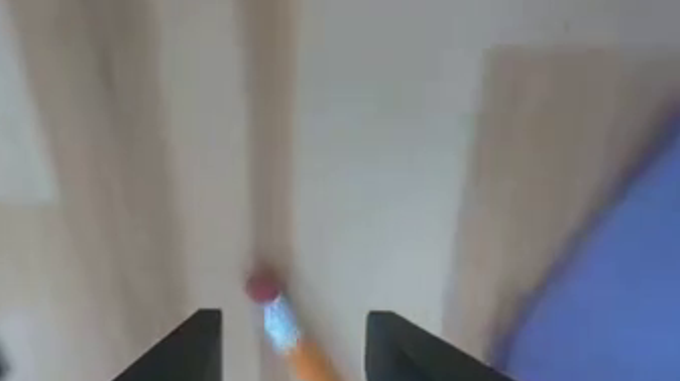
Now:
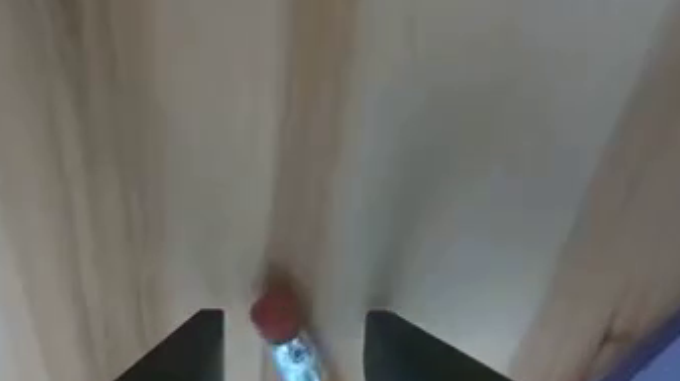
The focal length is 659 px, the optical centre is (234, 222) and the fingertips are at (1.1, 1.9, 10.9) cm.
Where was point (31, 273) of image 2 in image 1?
[88, 267]
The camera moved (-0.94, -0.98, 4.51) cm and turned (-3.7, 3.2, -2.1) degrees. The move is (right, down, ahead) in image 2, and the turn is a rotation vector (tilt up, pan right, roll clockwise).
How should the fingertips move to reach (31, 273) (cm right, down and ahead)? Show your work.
Same point in image 1: (88, 267)
Lens distortion: small
Without the rotation = (88, 267) rotated by (3.7, -3.2, 2.1) degrees = (48, 219)
Parallax in y = 219 - 273 = -54 px
Pixels from centre = 219 - 222 = -3 px
Depth = (focal length * move down - pixels from centre * move ahead) / parallax = (659 * (-0.98) - (-3) * 4.51) / (-54) = (-645.82 - (-13.53)) / (-54) = -632.29 / (-54) = 11.7 cm
Right of the camera = (x - centre x) * depth / focal length = (31 - 234) * 11.7 / 659 = -3.6 cm
Down from the camera = (y - centre y) * depth / focal length = (273 - 222) * 11.7 / 659 = 0.9 cm
Offset = (right, down, depth) - fingertips = (-3.6, 0.9, 11.7) - (1.1, 1.9, 10.9) = (-4.7, -1.0, 0.8) cm
Between the fingers? maybe
